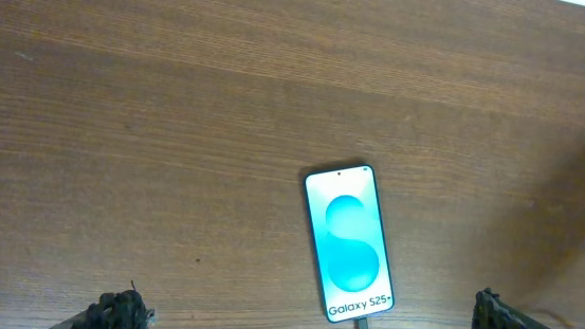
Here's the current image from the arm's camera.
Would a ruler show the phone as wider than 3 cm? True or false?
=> True.
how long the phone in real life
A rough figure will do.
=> 16 cm.
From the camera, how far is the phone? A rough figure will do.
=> 36 cm.
